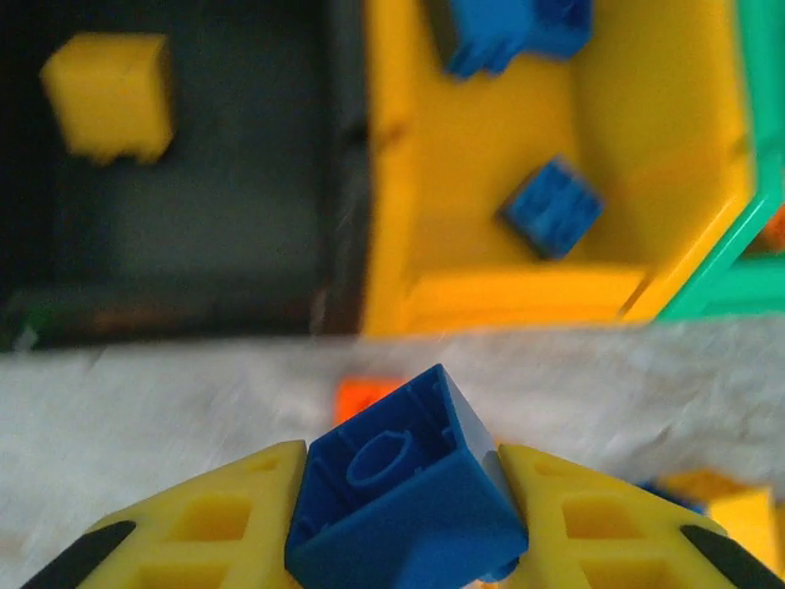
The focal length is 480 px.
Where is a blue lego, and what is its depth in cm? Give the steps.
Pixel: (555, 207)
Opposite edges: (525, 182), (581, 237)
Span in pixels = √((581 - 525)² + (237 - 182)²) = 78 px
Actual span ≈ 3.3 cm
Distance = focal length · actual span / span in pixels = 480 · 3.3 / 78 = 20.3 cm
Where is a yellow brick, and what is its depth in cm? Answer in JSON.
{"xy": [107, 82], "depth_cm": 15.7}
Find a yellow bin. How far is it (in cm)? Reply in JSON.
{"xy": [644, 111], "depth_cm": 18.3}
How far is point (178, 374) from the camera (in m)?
0.19
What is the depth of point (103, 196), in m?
0.18
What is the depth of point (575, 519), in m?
0.06
